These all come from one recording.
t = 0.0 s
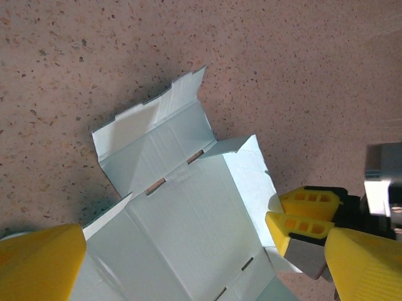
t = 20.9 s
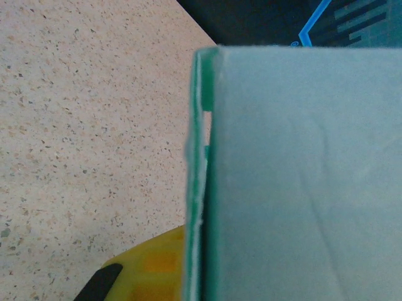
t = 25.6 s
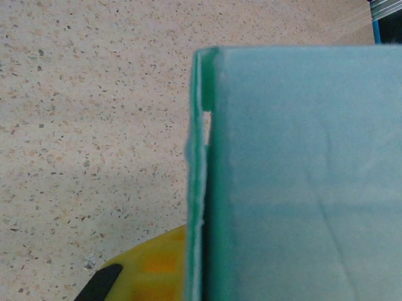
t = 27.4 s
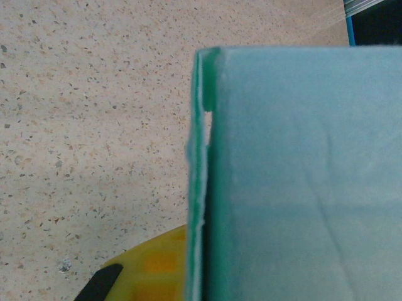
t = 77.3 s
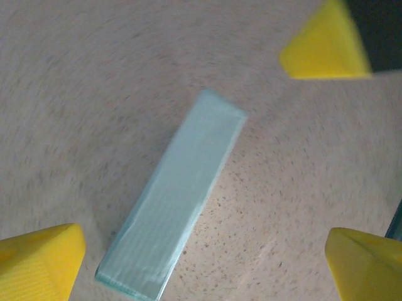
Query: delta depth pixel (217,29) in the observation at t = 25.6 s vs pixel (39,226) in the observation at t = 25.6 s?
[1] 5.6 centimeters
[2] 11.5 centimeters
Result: 2
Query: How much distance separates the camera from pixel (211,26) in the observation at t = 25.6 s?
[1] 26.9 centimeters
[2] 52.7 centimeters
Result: 1
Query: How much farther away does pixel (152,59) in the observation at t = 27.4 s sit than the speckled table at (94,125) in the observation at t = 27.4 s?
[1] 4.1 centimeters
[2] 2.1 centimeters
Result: 1
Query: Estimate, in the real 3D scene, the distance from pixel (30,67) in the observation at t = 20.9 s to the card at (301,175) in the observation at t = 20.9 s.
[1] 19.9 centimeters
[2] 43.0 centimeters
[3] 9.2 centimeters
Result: 1
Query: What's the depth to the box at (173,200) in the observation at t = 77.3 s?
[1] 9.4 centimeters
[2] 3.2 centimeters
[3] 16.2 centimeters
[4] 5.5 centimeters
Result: 3
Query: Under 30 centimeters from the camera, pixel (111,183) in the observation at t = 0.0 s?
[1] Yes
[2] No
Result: 1
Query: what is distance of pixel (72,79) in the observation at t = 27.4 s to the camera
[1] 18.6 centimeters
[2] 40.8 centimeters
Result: 1
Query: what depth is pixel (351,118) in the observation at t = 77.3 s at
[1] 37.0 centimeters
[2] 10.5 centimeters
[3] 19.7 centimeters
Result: 1
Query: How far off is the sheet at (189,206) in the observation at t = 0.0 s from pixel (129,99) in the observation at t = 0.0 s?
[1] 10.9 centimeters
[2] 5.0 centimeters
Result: 1
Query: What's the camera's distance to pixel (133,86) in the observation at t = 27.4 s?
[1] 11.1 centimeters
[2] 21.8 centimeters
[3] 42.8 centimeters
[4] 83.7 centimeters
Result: 2
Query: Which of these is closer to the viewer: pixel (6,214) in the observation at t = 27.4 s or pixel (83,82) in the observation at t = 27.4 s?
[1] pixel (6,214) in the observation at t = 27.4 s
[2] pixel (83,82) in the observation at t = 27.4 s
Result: 1
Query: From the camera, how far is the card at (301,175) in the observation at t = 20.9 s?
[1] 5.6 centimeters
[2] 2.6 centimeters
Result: 1
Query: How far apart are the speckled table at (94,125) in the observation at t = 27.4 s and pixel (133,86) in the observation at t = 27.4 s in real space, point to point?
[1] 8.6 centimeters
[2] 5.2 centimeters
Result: 2
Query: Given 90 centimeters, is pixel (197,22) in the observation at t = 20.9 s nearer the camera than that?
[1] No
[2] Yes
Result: 2
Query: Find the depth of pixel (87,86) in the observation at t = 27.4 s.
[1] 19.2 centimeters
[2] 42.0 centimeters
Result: 1
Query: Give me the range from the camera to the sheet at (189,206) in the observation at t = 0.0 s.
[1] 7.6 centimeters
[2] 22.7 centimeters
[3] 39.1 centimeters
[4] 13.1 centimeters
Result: 2
